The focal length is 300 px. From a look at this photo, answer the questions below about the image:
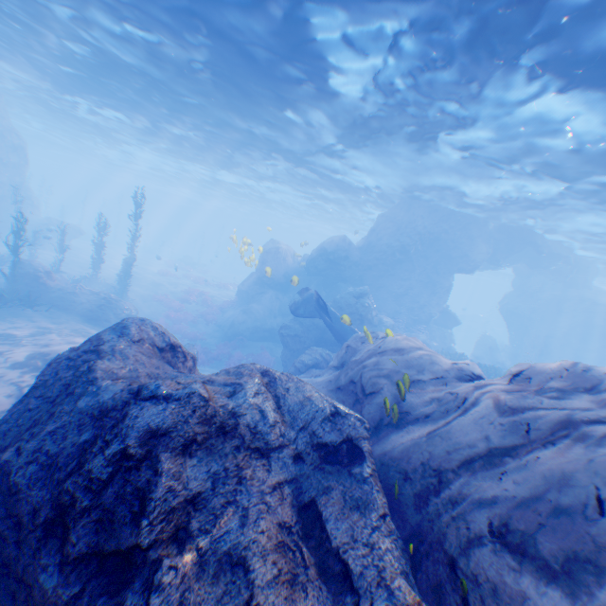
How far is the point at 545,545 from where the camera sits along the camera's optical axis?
2.88 m

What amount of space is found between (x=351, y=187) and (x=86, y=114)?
76.0ft

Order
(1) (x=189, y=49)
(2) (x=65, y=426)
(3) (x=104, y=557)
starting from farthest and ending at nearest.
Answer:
(1) (x=189, y=49) > (2) (x=65, y=426) > (3) (x=104, y=557)

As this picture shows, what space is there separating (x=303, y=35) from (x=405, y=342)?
33.8 ft

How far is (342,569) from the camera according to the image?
3.24m

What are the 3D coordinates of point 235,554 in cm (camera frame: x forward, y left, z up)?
(305, 68, -253)

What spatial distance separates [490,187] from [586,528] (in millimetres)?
19481

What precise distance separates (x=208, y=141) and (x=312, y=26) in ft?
55.4

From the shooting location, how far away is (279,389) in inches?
204

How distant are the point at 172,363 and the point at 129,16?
44.5 ft

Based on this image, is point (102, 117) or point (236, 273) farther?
point (236, 273)

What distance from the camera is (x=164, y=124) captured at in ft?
74.4

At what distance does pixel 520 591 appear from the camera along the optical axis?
272 centimetres

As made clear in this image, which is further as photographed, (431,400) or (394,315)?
(394,315)

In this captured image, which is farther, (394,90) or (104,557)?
(394,90)

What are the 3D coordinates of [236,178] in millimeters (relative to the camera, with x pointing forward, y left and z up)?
(34750, 7656, 14280)

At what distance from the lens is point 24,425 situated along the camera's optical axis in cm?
397

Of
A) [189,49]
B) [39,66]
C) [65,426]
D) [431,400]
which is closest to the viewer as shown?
[65,426]

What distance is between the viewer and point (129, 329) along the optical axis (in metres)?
5.73

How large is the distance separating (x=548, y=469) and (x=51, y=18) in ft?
70.6

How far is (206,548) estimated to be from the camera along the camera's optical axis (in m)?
3.04

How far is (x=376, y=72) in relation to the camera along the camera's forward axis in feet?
35.1

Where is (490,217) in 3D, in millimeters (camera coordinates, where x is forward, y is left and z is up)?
(23422, -14529, 6624)
